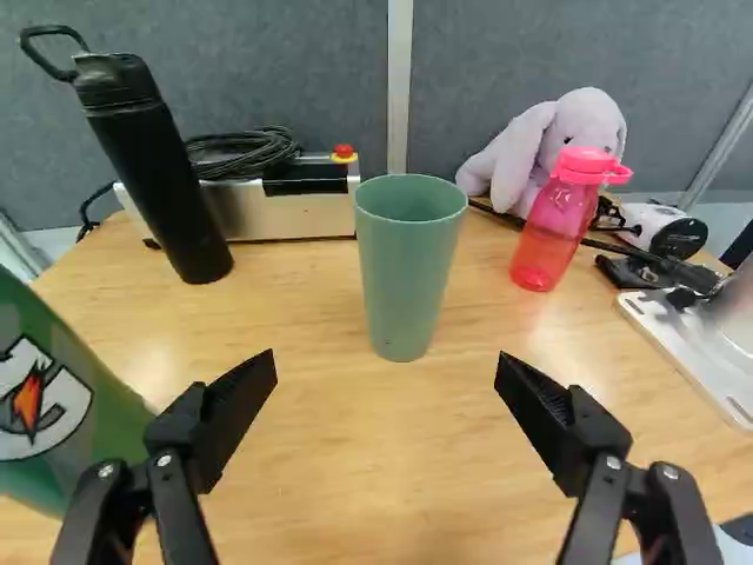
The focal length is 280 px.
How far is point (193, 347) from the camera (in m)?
0.312
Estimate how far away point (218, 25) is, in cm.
44.6
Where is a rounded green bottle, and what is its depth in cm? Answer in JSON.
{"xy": [70, 405], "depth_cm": 13.4}
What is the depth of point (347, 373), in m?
0.292
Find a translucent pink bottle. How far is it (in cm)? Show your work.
Position in the image: (559, 230)
Edges: (535, 199), (584, 233)
Size in pixels = √((584 - 535)² + (233 - 199)²) = 60 px
Real size ≈ 6.9 cm
Depth = focal length × real size / size in pixels = 280 × 6.9 / 60 = 32.2 cm
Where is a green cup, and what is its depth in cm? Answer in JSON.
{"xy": [406, 272], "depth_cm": 21.4}
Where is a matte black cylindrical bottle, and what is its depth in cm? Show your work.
Position in the image: (160, 177)
Edges: (111, 161), (172, 119)
Size in pixels = √((172 - 111)² + (161 - 119)²) = 74 px
Real size ≈ 7.7 cm
Depth = focal length × real size / size in pixels = 280 × 7.7 / 74 = 29.1 cm
